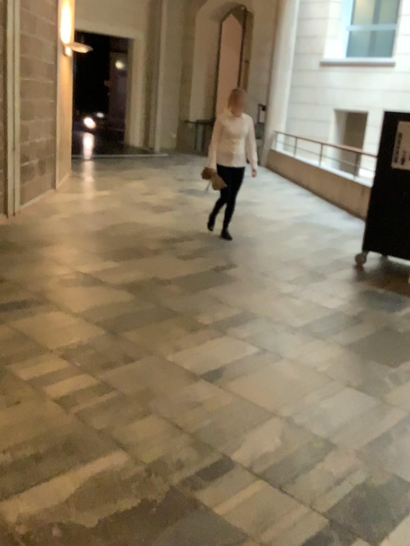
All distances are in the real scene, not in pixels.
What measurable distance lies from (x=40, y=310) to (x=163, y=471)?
6.50 feet

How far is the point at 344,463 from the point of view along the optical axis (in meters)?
2.60

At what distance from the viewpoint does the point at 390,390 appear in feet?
11.0

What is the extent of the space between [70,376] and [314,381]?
1.35m

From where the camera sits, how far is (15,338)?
11.8 ft

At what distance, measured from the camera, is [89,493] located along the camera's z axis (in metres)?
2.26

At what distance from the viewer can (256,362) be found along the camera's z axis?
11.6ft

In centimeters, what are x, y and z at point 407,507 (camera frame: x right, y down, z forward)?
(79, 92, 235)

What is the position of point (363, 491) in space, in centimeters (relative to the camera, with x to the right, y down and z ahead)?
(64, 89, 243)

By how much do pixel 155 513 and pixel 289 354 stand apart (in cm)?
171

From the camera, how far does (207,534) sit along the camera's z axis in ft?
6.89

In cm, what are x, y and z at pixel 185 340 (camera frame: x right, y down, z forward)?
(-12, 43, 377)

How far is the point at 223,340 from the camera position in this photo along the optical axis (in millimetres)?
3823

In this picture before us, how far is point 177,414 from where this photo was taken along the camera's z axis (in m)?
2.89

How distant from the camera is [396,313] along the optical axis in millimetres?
4613
